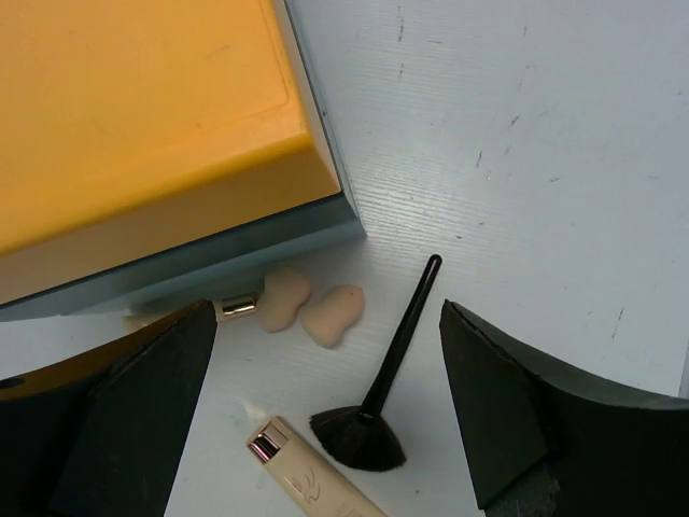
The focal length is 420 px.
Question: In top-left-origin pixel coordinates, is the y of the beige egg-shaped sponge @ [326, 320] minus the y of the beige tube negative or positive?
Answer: negative

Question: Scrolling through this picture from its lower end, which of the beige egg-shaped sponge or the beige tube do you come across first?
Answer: the beige tube

